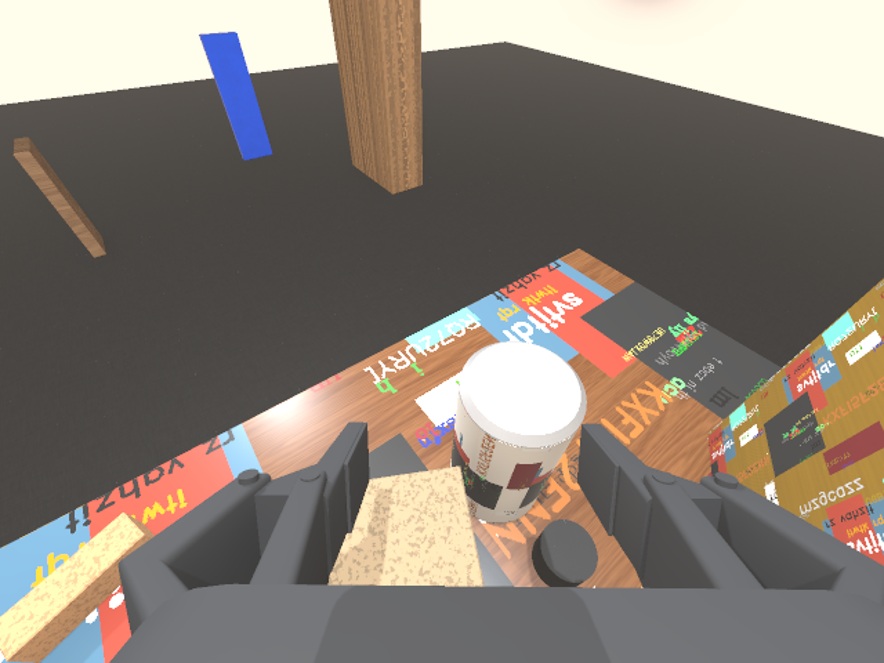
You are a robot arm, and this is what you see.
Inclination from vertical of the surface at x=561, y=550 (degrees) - 90°
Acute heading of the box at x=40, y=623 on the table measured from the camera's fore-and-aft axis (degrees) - 31°
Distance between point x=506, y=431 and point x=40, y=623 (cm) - 26.7 cm
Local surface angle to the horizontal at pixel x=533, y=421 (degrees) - 0°
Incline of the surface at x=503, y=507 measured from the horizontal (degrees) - 90°
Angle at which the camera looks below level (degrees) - 47°
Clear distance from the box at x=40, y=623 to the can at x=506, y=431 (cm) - 19.3 cm
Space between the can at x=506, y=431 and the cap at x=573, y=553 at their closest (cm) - 1.5 cm
